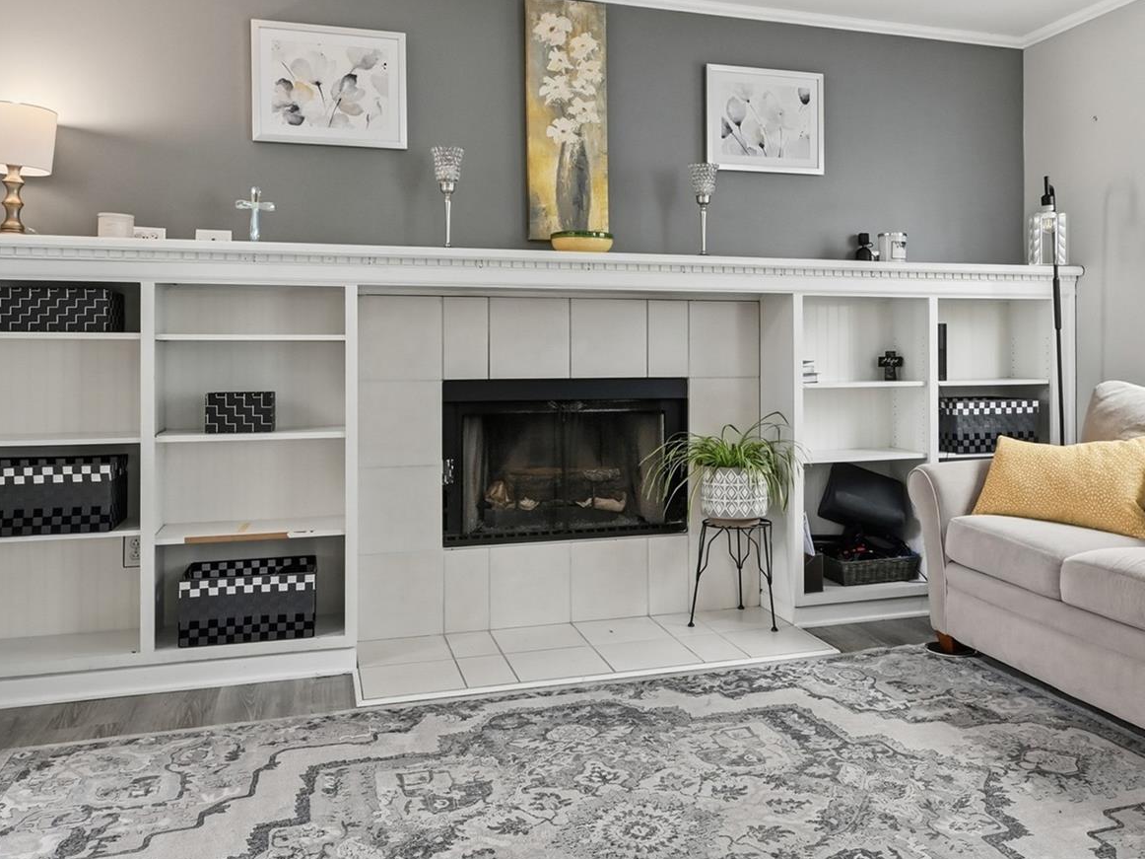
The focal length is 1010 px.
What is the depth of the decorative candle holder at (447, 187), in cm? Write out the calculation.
Edges: (447, 146), (447, 247)
True span ≈ 35.2 cm
Span in the image = 247 - 146 = 101 px
Depth = focal length · true span / span in the image = 1010 · 35.2 / 101 = 352.0 cm
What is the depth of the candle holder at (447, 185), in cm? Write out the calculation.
Edges: (447, 145), (447, 247)
True span ≈ 35.3 cm
Span in the image = 247 - 145 = 102 px
Depth = focal length · true span / span in the image = 1010 · 35.3 / 102 = 349.5 cm
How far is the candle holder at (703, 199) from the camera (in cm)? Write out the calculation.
Edges: (703, 162), (703, 253)
True span ≈ 34.6 cm
Span in the image = 253 - 162 = 91 px
Depth = focal length · true span / span in the image = 1010 · 34.6 / 91 = 384.0 cm
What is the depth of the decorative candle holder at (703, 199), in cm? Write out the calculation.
Edges: (703, 162), (703, 253)
True span ≈ 34.5 cm
Span in the image = 253 - 162 = 91 px
Depth = focal length · true span / span in the image = 1010 · 34.5 / 91 = 382.9 cm
